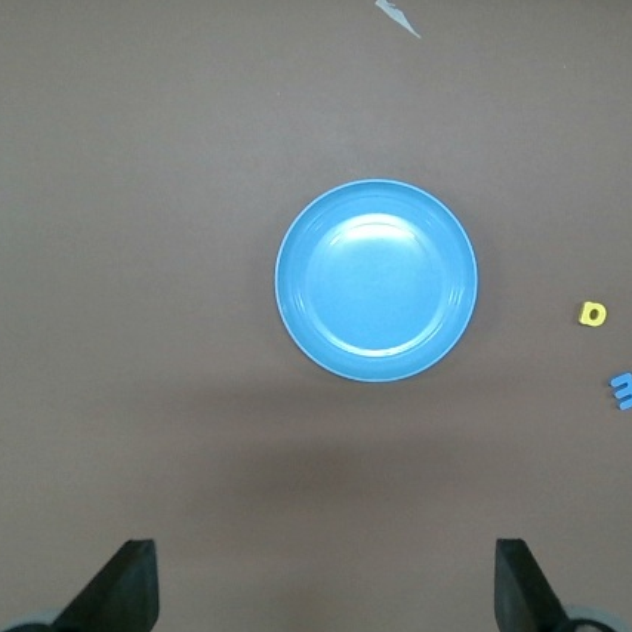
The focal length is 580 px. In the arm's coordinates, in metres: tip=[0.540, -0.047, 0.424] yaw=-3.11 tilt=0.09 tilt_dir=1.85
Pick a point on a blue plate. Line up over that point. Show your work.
Blue plate: pixel (378, 270)
Where the gripper would land: (345, 326)
Error right in the image: about 0.035 m
Error up in the image: about 0.056 m
Image right, in the arm's axes = (cos(yaw), sin(yaw)) = (cos(-3.11), sin(-3.11)) = (-1.000, -0.032)
Image up, in the arm's axes = (-sin(yaw), cos(yaw)) = (0.032, -1.000)
Move = error right * image right + error up * image up = 0.035 * (-1.000, -0.032) + 0.056 * (0.032, -1.000) = (-0.033, -0.057) m
Goal = tip + move = (0.540, -0.047) + (-0.033, -0.057) = (0.507, -0.104) m
Distance to move = sqrt((-0.033)^2 + (-0.057)^2) = 0.066 m
Lined up to begin with (within 0.02 m)? 0.066 >= 0.02, so no
